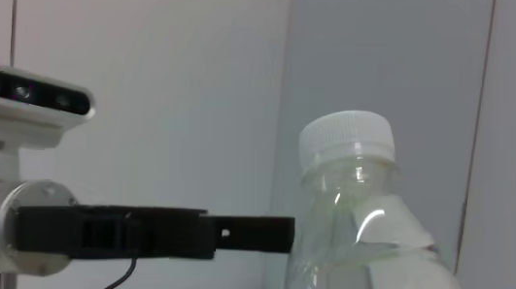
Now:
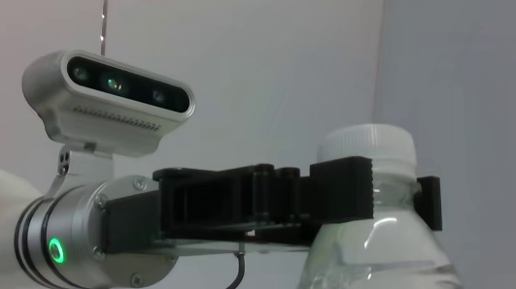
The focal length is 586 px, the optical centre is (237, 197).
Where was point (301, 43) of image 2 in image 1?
[214, 26]
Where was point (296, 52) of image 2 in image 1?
[209, 35]
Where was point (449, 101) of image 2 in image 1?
[344, 89]
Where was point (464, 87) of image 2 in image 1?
[356, 77]
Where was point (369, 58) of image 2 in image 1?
[278, 43]
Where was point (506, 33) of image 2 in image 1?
[392, 30]
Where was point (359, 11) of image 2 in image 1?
out of view
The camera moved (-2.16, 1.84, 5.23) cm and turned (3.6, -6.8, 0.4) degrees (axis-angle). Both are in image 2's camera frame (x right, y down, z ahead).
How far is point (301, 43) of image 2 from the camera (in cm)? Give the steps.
Match in image 1: (214, 26)
Lens distortion: small
Without the rotation = (214, 26) rotated by (-3.6, 6.8, -0.4) degrees = (282, 65)
Shift in y = 65 - 43 = 22 px
Pixels from centre = 65 - 197 = -132 px
Depth = (focal length * move down - pixels from centre * move ahead) / shift = (586 * 1.84 - (-132) * 5.23) / 22 = (1078.24 - (-690.36)) / 22 = 1768.6 / 22 = 80.4 cm
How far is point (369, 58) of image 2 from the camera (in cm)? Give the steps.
Match in image 1: (278, 43)
Lens distortion: small
Without the rotation = (278, 43) rotated by (-3.6, 6.8, -0.4) degrees = (347, 79)
Shift in x = 347 - 369 = -22 px
Pixels from centre = 347 - 237 = 110 px
Depth = (focal length * move right - pixels from centre * move ahead) / shift = (586 * (-2.16) - 110 * 5.23) / (-22) = (-1265.76 - 575.3) / (-22) = -1841.06 / (-22) = 83.7 cm
